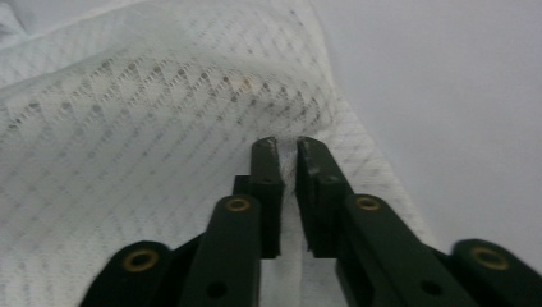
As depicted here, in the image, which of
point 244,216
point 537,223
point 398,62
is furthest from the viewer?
point 398,62

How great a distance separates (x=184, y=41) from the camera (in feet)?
0.438

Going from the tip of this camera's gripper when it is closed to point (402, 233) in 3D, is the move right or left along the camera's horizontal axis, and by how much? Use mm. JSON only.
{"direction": "right", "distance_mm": 20}

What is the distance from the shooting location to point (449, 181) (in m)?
0.111

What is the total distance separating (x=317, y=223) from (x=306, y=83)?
0.069 meters

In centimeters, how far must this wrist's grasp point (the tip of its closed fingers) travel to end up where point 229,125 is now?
3.6

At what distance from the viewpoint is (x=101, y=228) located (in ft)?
0.399

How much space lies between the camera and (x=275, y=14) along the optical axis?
0.457 feet

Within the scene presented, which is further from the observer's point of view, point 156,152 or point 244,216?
point 156,152

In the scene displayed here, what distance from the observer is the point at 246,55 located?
0.436 ft

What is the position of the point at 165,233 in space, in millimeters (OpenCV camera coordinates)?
(-46, 35, 122)

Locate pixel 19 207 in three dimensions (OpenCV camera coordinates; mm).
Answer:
(-106, 23, 116)

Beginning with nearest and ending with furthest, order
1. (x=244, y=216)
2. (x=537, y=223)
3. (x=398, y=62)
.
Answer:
(x=244, y=216), (x=537, y=223), (x=398, y=62)

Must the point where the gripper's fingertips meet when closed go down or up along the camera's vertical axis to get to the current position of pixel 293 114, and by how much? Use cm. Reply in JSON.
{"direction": "up", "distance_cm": 2.4}

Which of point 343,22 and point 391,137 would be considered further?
point 343,22

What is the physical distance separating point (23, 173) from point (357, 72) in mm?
154

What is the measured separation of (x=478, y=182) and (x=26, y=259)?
187 millimetres

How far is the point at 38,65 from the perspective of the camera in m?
0.137

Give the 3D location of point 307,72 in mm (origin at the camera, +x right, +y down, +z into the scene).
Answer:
(17, -37, 128)

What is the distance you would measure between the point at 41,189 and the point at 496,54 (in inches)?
8.47

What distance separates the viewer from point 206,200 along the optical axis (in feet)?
0.405

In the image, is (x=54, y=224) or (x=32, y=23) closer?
(x=54, y=224)

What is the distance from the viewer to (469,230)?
0.104 metres

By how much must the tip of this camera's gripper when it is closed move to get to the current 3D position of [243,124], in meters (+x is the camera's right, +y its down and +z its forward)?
(-0.021, -0.019, 0.014)

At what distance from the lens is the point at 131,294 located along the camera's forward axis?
0.164 feet

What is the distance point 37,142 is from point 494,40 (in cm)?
21.2

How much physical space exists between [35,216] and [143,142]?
5.4cm
